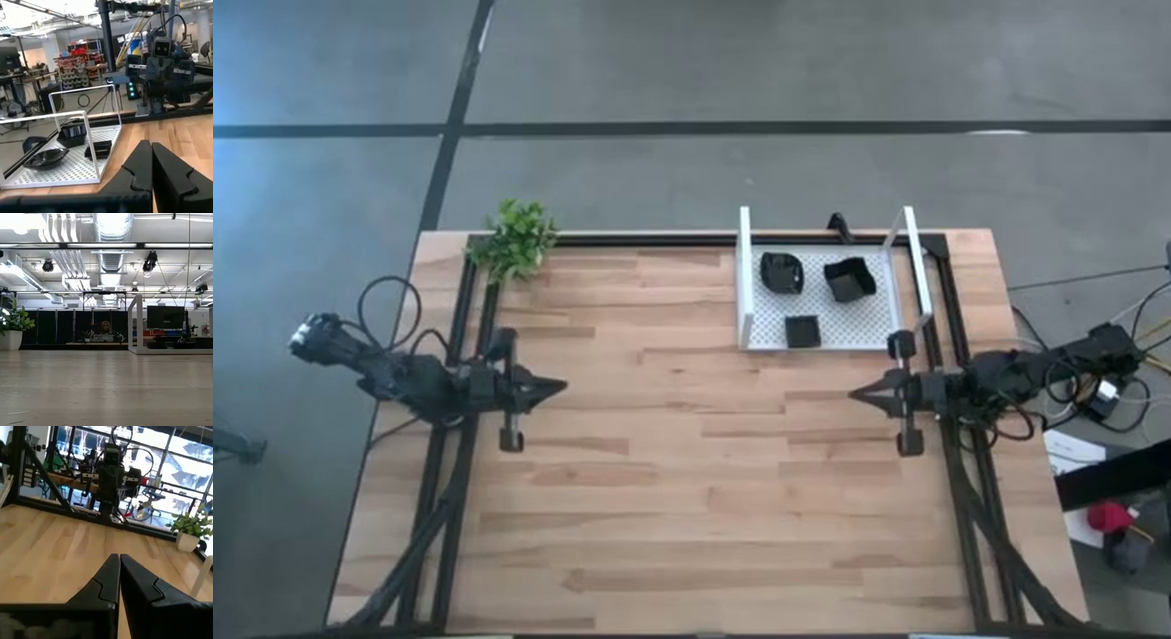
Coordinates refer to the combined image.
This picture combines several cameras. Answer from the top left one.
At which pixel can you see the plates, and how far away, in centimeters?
(100, 149), 45.8 centimeters

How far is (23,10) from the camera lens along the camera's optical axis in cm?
420.1

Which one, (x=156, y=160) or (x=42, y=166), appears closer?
(x=156, y=160)

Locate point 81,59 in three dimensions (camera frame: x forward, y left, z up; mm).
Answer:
(3869, 426, 808)

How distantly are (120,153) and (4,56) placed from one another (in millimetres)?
4089

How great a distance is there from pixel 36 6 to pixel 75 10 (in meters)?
0.684

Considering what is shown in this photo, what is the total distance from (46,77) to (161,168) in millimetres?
4202

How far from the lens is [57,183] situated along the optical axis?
1.323 ft

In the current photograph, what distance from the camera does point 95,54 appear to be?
12.706 feet

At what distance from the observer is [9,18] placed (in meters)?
4.302

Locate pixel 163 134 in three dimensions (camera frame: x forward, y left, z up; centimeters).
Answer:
(46.6, -12.7, -6.2)

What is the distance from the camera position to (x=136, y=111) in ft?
2.055

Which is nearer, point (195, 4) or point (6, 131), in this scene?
point (195, 4)

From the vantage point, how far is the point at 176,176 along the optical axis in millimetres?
66

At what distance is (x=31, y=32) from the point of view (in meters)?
4.307

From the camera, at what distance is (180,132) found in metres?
0.454

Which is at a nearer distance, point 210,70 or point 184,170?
point 184,170
